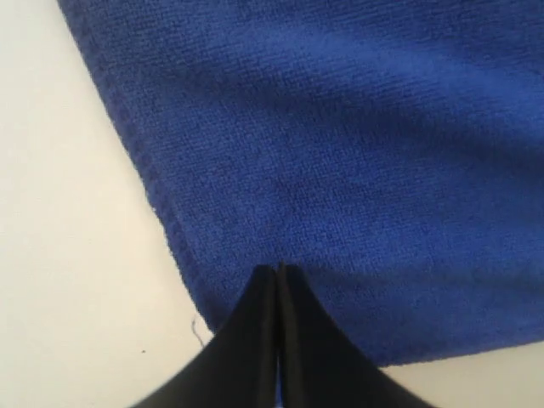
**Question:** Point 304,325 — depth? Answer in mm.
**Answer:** approximately 84 mm

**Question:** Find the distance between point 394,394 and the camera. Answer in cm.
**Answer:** approximately 6.2 cm

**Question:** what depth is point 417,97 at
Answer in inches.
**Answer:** approximately 4.2 in

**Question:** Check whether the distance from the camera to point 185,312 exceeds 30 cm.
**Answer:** no

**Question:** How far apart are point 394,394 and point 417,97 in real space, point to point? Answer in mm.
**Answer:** approximately 72 mm

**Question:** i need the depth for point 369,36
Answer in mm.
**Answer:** approximately 108 mm

